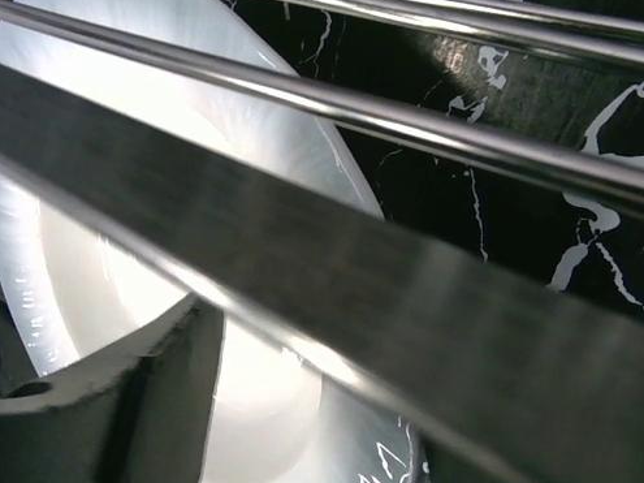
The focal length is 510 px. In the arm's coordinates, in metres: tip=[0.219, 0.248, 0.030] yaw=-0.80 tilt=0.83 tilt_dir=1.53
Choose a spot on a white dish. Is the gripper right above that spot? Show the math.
White dish: at (303, 460)
Spot straight below the gripper: (344, 274)
Gap right in the image ≈ 0.006 m (measured in the arm's xy plane; from this camera angle, the point appears left of the landing spot)
Gap up in the image ≈ -0.049 m
Image right, in the arm's axes = (cos(yaw), sin(yaw)) = (cos(-0.80), sin(-0.80)) = (0.697, -0.717)
Image up, in the arm's axes = (-sin(yaw), cos(yaw)) = (0.717, 0.697)
Move = gap right × image right + gap up × image up = 0.006 × (0.697, -0.717) + (-0.049) × (0.717, 0.697) = (-0.031, -0.038) m
Target = tip + move = (0.219, 0.248) + (-0.031, -0.038) = (0.188, 0.210) m
Distance to move = √((-0.031)² + (-0.038)²) = 0.049 m
Lined up (within 0.02 m)? 0.049 ≥ 0.02, so no
